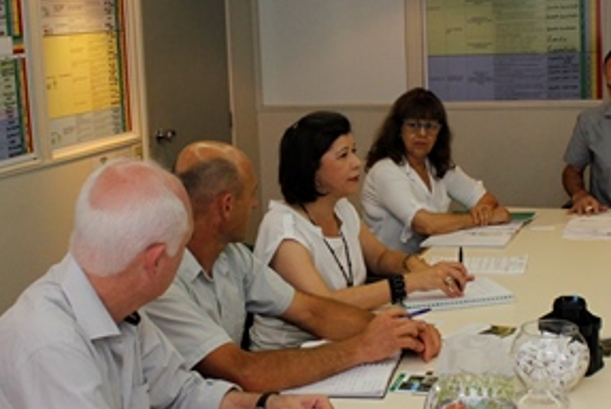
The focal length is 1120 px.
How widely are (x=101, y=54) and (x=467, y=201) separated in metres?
1.76

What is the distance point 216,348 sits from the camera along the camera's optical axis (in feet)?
8.51

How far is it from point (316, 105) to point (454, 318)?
10.4 feet

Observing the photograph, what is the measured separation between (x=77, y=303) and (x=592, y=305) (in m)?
1.64

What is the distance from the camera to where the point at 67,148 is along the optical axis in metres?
4.79

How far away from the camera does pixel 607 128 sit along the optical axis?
5.05m

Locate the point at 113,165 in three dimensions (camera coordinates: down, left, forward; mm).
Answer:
(-75, 362, 2124)

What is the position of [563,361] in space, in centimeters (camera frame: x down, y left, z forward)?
(33, -55, 238)

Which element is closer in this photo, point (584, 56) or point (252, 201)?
point (252, 201)

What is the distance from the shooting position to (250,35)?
20.1 ft

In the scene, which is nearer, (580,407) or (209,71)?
(580,407)

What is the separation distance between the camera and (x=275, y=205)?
3.41 meters

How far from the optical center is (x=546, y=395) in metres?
2.33

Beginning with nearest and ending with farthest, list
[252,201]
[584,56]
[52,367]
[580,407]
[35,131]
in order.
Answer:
[52,367] → [580,407] → [252,201] → [35,131] → [584,56]

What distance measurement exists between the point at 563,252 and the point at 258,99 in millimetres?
2764

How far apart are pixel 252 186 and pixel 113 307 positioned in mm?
782

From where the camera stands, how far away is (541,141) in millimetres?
5759

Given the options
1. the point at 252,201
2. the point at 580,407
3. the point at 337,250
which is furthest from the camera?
the point at 337,250

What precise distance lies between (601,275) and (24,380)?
208 centimetres

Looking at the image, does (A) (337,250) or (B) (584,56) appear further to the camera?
(B) (584,56)

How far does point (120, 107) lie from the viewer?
5.15 meters

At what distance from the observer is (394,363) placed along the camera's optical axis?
266 centimetres

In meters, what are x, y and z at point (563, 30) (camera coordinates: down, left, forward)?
(-0.88, -1.30, 5.62)
